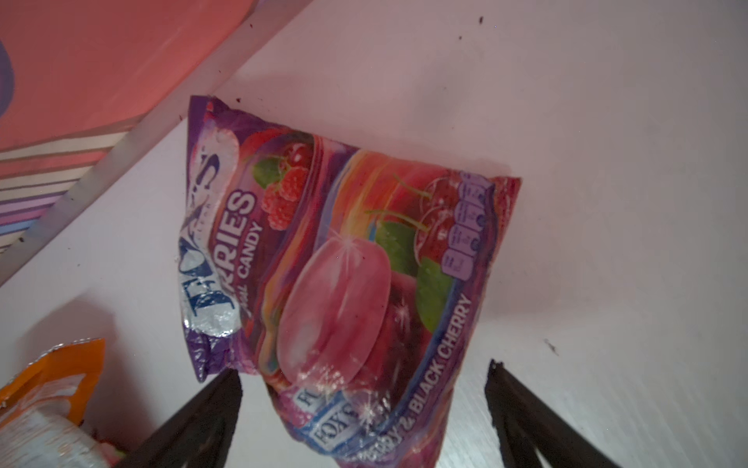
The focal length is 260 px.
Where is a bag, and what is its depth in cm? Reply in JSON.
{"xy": [339, 244], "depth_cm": 8.8}
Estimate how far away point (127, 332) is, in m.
0.17
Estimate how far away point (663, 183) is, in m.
0.10
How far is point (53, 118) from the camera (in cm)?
15.3
